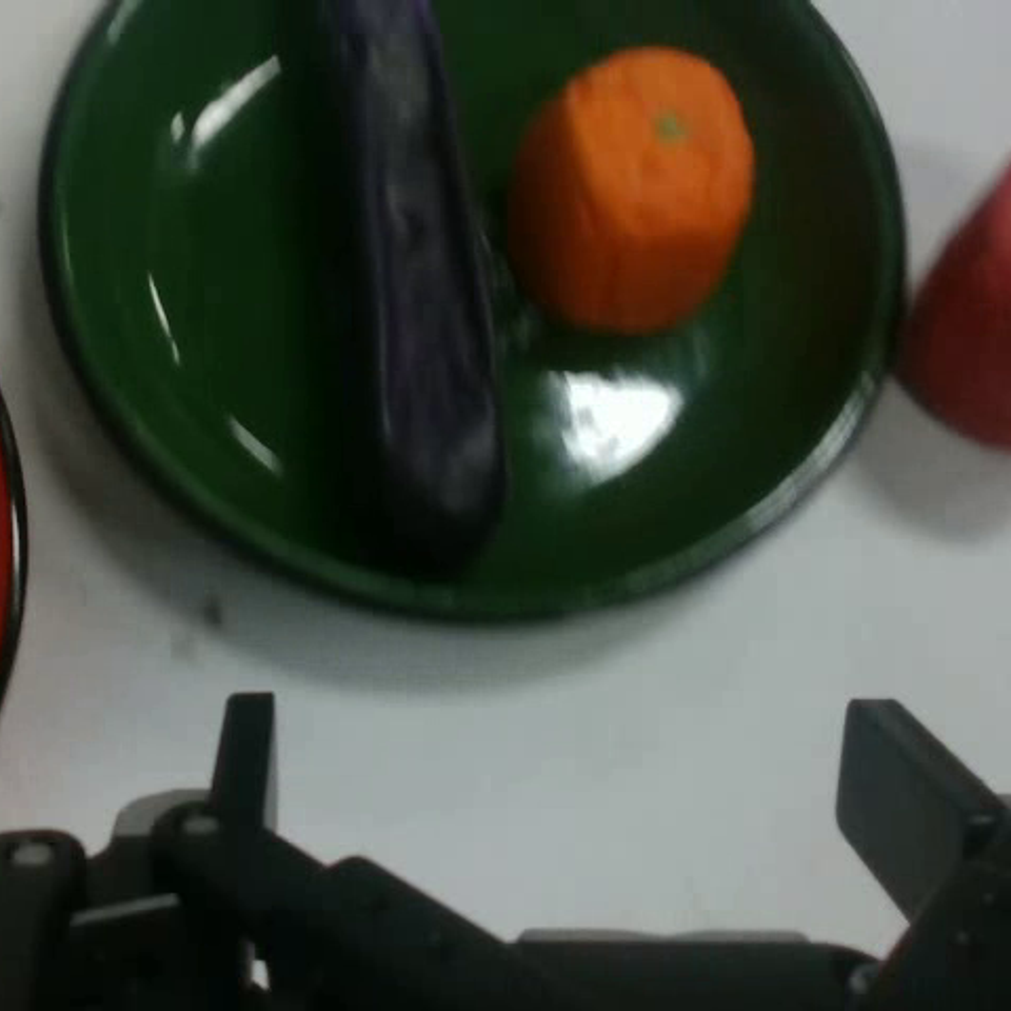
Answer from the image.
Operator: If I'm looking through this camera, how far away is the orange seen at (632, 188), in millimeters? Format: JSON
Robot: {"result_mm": 311}
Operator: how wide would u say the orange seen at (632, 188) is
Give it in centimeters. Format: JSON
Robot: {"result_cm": 6.3}
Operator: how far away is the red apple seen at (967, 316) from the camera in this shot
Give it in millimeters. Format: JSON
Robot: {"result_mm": 319}
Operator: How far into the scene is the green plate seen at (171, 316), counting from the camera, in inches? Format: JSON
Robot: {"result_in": 13.5}
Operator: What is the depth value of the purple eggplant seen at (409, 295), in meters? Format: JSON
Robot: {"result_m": 0.313}
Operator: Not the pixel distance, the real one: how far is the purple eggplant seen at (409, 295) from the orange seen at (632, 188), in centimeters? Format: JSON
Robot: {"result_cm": 6.0}
